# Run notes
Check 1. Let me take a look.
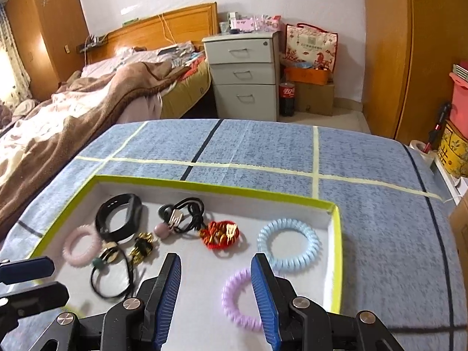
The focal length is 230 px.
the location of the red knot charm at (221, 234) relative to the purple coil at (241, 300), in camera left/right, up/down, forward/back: 1.4 cm left, 4.8 cm up and 2.9 cm forward
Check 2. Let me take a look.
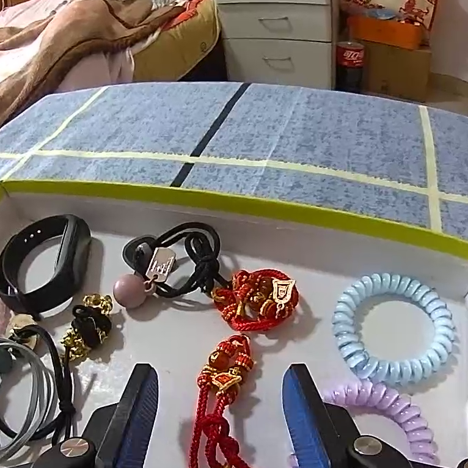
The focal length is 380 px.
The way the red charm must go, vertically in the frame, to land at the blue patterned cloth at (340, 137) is up.
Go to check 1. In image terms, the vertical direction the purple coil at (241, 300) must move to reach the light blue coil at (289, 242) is up.
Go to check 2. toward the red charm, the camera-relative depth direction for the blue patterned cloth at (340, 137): closer
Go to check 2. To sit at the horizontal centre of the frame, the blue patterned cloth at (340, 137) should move left.
